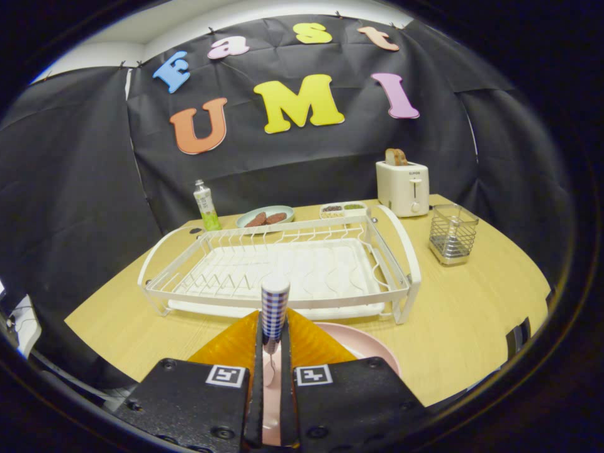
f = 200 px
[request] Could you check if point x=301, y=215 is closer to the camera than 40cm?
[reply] No
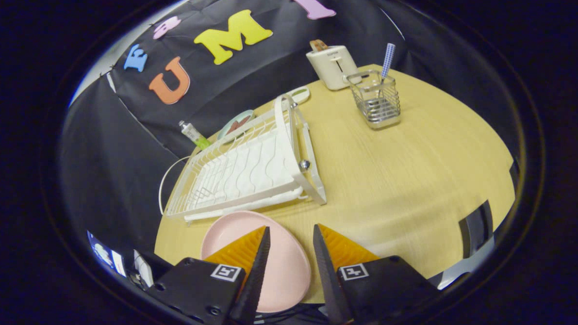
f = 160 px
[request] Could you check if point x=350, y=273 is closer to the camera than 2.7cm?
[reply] No
